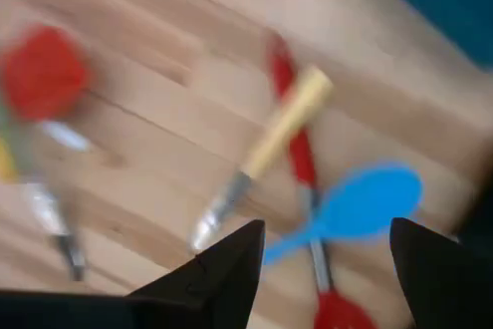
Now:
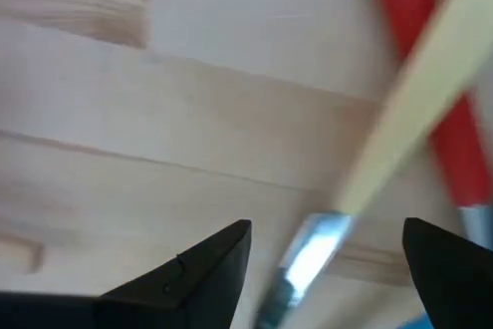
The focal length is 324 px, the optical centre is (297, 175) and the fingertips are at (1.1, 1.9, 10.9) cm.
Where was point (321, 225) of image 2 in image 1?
[237, 181]
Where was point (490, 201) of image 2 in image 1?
[313, 184]
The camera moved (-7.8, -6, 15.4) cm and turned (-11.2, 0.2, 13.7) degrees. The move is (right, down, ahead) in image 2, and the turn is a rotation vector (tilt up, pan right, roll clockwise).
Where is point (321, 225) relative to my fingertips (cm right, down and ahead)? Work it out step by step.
Same point in image 1: (237, 181)
Lens distortion: small
Without the rotation = (237, 181) rotated by (11.2, -0.2, -13.7) degrees = (231, 132)
Parallax in y = 132 - 225 = -93 px
Pixels from centre = 132 - 175 = -43 px
Depth = (focal length * move down - pixels from centre * move ahead) / parallax = (324 * (-6) - (-43) * 15.4) / (-93) = (-1944 - (-662.2)) / (-93) = -1281.8 / (-93) = 13.8 cm
Right of the camera = (x - centre x) * depth / focal length = (321 - 297) * 13.8 / 324 = 1.0 cm
Down from the camera = (y - centre y) * depth / focal length = (225 - 175) * 13.8 / 324 = 2.1 cm
From the fingertips = (right, down, depth) - fingertips = (1.0, 2.1, 13.8) - (1.1, 1.9, 10.9) = (-0.1, 0.2, 2.9) cm
Would closing now pinch that exact spot? no
